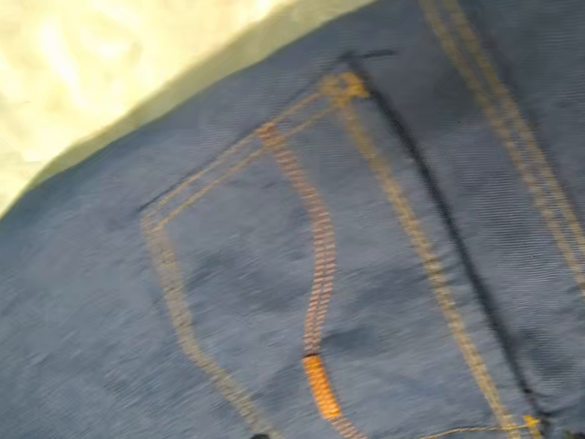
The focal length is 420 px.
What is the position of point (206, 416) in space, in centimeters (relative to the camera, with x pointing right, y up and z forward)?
(-4.3, -10.1, 25.1)

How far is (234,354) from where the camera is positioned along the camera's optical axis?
234 mm

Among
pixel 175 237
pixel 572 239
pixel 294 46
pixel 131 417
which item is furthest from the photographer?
pixel 131 417

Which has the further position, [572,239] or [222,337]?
[222,337]

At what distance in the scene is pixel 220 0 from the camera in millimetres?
207

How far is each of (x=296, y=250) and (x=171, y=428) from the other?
136mm

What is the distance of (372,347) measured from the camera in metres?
0.187

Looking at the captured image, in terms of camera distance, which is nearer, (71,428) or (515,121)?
(515,121)

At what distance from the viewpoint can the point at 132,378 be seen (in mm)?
274

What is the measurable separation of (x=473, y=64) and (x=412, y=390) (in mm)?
133

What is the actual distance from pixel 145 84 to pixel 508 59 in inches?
6.96

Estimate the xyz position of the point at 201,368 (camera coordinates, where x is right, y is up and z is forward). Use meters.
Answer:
(-0.045, -0.075, 0.247)

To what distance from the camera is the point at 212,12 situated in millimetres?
210

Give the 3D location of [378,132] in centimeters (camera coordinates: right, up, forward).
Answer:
(3.6, 3.3, 16.8)

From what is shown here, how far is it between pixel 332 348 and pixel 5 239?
0.657 ft

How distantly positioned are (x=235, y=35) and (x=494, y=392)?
0.188 meters

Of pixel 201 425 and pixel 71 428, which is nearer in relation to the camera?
pixel 201 425

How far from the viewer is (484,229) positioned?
0.519ft

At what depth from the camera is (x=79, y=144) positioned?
26.5 centimetres

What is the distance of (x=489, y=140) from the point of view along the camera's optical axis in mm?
152

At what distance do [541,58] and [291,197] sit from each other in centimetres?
11.6

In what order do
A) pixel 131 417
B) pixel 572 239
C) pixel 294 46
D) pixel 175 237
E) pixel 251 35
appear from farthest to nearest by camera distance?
pixel 131 417, pixel 175 237, pixel 251 35, pixel 294 46, pixel 572 239

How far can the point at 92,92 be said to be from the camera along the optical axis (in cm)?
25.4
